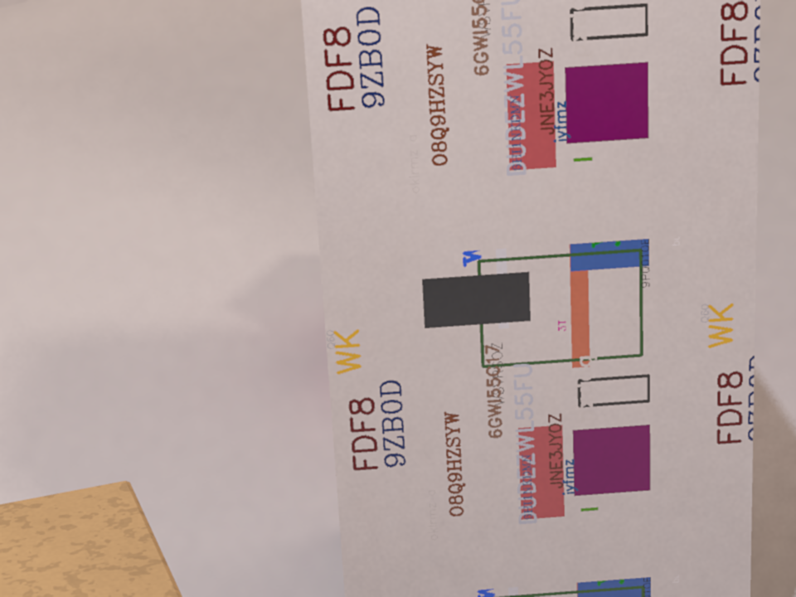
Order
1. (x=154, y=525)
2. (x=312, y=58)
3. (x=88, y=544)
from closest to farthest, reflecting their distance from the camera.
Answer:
(x=312, y=58)
(x=88, y=544)
(x=154, y=525)

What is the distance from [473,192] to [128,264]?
282mm

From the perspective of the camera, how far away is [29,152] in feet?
2.11

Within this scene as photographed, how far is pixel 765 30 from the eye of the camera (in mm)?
796

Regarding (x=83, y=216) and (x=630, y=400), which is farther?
(x=83, y=216)

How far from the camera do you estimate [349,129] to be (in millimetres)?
233

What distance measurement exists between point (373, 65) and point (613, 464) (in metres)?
0.07

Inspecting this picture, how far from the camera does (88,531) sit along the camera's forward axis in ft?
0.84

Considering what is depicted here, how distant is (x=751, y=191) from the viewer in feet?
0.78

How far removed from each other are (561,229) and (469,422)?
3.2 cm

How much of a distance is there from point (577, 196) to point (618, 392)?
31mm

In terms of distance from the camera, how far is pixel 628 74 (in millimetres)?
233

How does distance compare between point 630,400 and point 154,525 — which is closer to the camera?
point 630,400

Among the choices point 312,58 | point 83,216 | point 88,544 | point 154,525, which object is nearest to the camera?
point 312,58

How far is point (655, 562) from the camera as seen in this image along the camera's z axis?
0.26m

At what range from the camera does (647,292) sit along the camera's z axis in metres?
0.24

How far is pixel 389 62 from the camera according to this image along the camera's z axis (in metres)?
0.23

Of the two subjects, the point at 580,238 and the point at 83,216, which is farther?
the point at 83,216

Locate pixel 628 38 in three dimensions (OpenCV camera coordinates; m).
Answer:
(0.032, -0.036, 0.231)

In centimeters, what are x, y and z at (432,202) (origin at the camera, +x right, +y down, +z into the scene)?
(0.5, -1.4, 23.7)

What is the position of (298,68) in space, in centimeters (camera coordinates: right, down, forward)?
(-4.6, -10.6, 77.1)

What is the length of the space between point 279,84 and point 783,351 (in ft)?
1.24

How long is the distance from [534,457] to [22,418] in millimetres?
180
